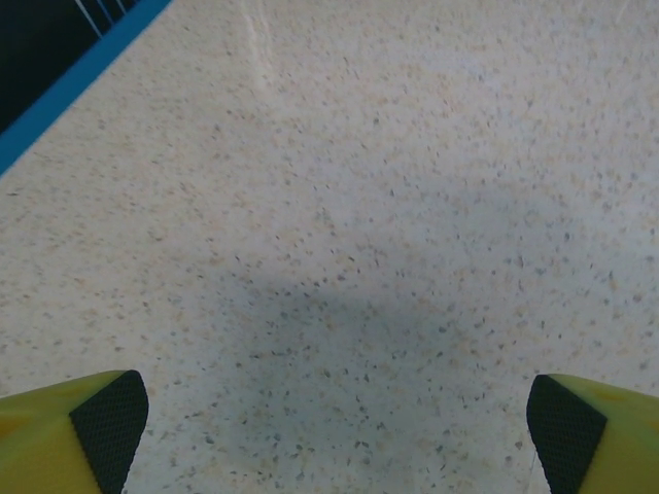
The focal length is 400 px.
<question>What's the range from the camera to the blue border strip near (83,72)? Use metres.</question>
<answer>0.327 metres</answer>
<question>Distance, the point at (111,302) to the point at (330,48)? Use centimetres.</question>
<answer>22.8 centimetres</answer>
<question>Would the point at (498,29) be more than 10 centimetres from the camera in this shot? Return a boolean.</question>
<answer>True</answer>
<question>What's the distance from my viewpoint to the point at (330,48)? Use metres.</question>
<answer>0.298 metres</answer>
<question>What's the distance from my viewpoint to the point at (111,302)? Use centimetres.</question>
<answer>20.6 centimetres</answer>
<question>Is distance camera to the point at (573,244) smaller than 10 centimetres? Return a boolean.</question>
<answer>False</answer>
